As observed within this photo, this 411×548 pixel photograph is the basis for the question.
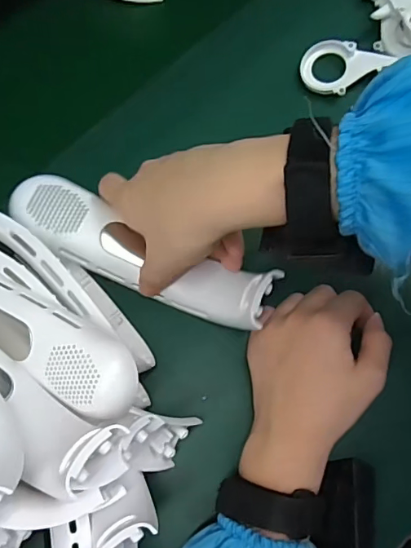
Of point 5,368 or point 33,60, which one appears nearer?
point 5,368

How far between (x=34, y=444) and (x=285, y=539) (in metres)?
0.151

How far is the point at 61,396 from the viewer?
29.0 centimetres

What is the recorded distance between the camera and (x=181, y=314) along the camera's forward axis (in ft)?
1.172

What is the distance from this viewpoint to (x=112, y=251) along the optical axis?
1.178 ft

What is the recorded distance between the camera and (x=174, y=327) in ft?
1.165

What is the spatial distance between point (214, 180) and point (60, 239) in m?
0.143

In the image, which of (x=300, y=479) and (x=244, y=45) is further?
(x=244, y=45)

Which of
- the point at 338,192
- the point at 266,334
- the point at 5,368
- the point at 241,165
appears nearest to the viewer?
the point at 338,192

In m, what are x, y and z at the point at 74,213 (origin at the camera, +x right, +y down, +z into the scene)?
(-0.093, -0.042, 0.358)

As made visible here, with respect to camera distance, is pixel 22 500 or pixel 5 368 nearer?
pixel 22 500

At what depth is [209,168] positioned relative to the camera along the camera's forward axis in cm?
27.0

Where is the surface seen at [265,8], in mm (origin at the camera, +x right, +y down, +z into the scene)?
(52, -226, 437)

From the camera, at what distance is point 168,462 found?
33.2cm

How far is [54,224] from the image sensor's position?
0.354m

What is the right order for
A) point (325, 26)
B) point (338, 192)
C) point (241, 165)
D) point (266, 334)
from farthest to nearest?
point (325, 26), point (266, 334), point (241, 165), point (338, 192)

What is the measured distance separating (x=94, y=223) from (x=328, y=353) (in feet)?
0.621

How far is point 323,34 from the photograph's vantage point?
0.429 meters

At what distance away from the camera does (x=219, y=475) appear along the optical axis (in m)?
0.332

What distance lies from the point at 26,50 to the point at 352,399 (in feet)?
1.549

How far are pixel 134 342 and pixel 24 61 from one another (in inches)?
13.57

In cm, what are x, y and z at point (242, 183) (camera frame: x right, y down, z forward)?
(1.9, -4.5, 25.3)

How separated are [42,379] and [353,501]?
20.5 centimetres
